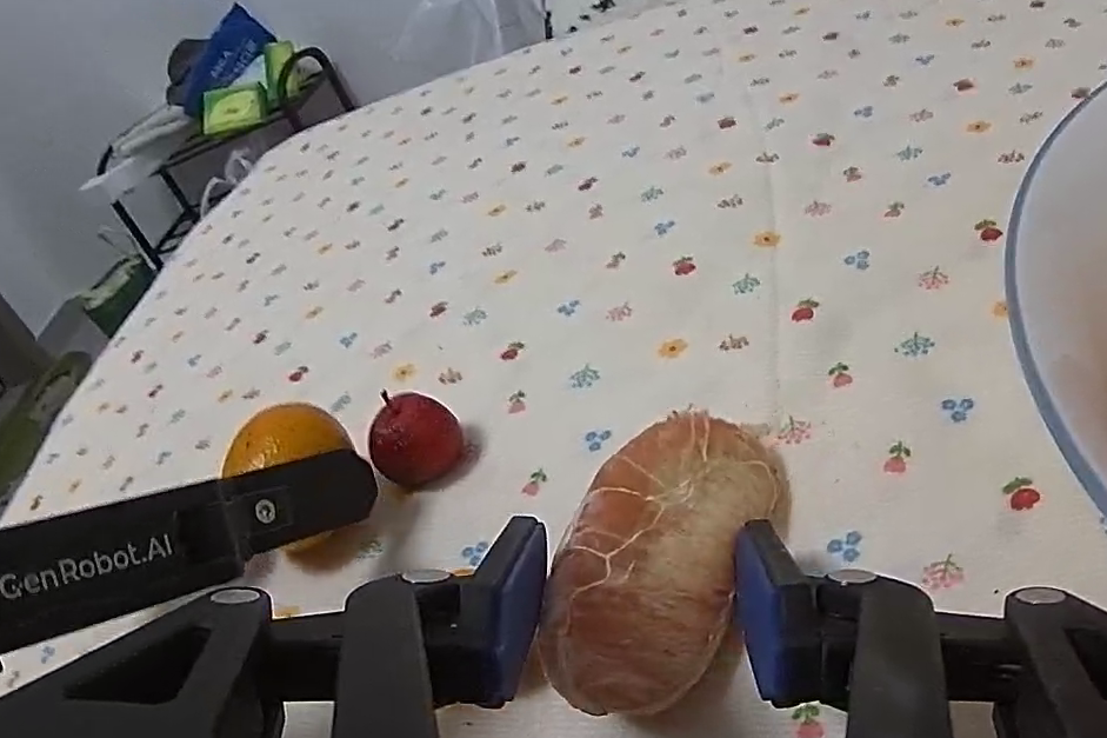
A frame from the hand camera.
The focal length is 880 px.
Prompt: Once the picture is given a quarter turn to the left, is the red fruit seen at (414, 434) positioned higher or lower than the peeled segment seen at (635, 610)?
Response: Lower.

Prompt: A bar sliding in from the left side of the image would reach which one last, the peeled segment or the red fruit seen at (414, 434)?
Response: The peeled segment.

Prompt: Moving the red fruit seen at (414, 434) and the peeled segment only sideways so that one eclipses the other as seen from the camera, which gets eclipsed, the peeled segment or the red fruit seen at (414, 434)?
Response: The red fruit.

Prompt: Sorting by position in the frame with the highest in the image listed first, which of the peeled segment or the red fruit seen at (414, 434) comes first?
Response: The red fruit.

